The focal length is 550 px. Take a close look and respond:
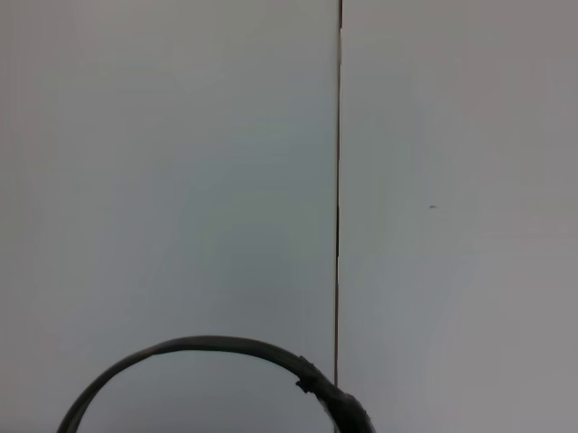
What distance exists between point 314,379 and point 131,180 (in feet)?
0.759

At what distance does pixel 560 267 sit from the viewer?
44.1 cm

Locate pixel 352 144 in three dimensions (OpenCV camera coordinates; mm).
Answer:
(48, -61, 456)

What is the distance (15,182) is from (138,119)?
0.126 metres

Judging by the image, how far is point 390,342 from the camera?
1.490ft

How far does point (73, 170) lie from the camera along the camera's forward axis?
1.583ft

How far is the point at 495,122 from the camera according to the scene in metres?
0.445

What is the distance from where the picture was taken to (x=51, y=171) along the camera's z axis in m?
0.485

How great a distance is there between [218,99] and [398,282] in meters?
0.217

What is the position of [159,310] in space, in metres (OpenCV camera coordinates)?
(-0.117, 0.080, 0.474)

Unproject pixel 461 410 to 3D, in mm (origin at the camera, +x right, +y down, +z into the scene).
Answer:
(134, 157, 447)

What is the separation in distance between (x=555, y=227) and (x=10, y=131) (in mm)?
471

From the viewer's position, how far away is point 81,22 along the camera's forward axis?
479mm

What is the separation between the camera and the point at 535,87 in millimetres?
442

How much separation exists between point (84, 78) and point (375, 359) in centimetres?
34.7

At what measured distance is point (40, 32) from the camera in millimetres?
484

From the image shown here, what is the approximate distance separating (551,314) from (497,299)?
0.043 metres

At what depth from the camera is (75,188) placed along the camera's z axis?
0.483 m
